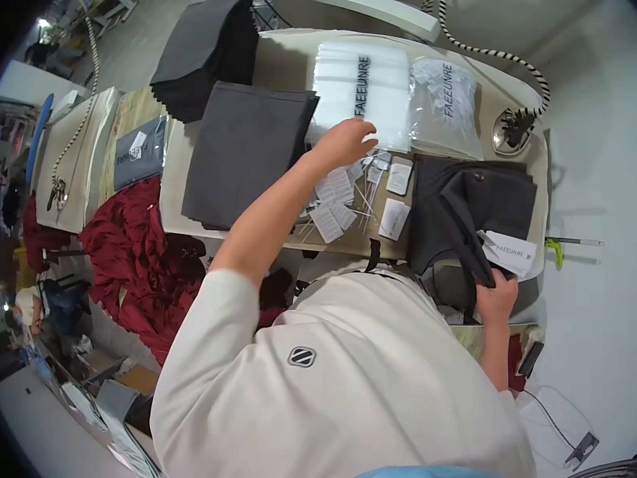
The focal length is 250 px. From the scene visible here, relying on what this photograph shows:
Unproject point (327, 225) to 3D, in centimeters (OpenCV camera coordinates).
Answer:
(2.4, -3.6, 68.6)

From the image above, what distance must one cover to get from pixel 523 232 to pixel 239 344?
487 mm

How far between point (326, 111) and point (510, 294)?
2.110ft

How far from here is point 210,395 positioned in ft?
0.582

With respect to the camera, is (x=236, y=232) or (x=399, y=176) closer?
(x=236, y=232)

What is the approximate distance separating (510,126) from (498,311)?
636 millimetres

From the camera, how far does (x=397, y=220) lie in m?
0.670

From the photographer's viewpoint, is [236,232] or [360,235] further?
[360,235]

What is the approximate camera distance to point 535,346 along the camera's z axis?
680 mm

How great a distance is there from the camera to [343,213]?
2.231ft

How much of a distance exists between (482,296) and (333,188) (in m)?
0.450

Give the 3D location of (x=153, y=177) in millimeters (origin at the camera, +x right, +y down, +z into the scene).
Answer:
(-661, -245, 795)

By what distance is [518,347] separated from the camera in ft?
2.370

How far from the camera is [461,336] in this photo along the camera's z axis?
76.8cm

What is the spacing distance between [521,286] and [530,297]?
124mm

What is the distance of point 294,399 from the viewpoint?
0.576 ft

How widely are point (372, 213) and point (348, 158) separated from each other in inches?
11.22

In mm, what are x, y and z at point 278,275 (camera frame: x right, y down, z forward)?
(-248, 220, 1497)

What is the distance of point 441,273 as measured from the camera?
4.738ft

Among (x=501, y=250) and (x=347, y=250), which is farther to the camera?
(x=347, y=250)

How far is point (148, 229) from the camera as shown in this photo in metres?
0.739
